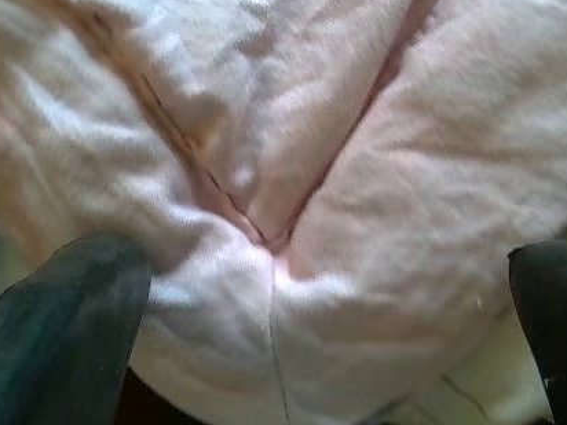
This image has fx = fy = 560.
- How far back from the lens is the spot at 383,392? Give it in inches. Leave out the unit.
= 4.7
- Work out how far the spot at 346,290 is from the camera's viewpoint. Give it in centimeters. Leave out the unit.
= 10.6
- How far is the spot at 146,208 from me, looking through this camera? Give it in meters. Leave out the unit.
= 0.104
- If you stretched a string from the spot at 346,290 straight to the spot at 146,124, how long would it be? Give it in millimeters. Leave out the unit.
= 48
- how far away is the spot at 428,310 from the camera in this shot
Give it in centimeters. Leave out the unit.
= 10.7
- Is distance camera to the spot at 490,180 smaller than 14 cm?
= Yes.
